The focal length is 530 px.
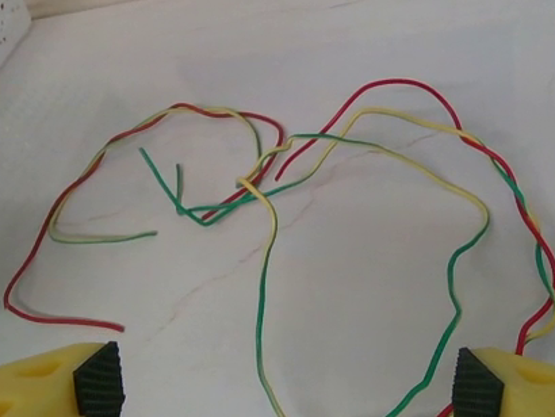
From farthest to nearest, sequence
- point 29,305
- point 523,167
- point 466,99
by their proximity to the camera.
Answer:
point 29,305 > point 466,99 > point 523,167

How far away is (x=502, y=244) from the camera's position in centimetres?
27.4

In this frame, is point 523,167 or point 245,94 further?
point 245,94

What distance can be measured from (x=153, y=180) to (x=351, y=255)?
169 millimetres

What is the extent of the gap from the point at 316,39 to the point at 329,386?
276 millimetres

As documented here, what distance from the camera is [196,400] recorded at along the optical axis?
0.285 m

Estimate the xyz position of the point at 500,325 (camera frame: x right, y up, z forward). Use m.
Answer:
(0.105, -0.055, 0.252)

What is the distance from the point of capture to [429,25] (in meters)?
0.388

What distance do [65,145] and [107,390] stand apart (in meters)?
0.410

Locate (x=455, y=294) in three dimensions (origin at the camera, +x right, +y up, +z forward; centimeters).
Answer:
(8.9, -4.3, 26.8)

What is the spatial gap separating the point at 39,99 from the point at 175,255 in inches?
11.06

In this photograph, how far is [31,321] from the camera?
14.06 inches

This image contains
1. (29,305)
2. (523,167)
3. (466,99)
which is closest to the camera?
(523,167)

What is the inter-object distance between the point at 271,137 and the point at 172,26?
213 millimetres

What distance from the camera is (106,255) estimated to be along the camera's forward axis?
36.8 centimetres

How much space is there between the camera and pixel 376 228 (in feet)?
1.004

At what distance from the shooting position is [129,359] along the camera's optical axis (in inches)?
12.35

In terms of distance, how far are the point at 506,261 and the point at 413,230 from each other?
0.168 feet

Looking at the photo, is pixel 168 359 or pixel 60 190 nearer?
pixel 168 359

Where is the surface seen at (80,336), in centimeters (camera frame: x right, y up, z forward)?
(-12.3, -7.9, 33.5)

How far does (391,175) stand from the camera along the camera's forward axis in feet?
1.060

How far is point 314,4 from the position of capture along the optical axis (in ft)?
1.492
